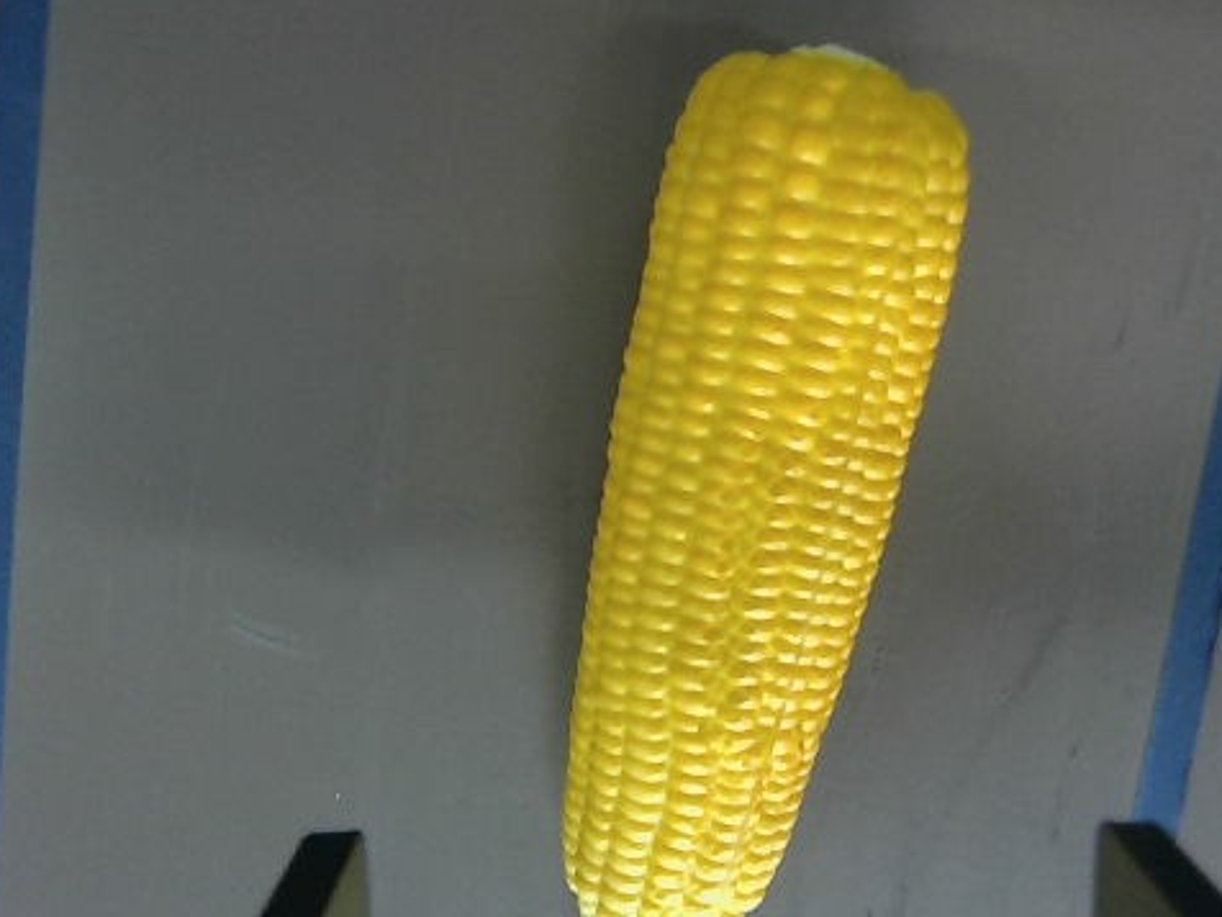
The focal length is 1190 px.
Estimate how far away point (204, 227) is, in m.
0.224
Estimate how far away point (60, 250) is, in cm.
22.4
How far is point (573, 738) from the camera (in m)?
0.210
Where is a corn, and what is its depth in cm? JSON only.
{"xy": [807, 229], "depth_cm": 18.1}
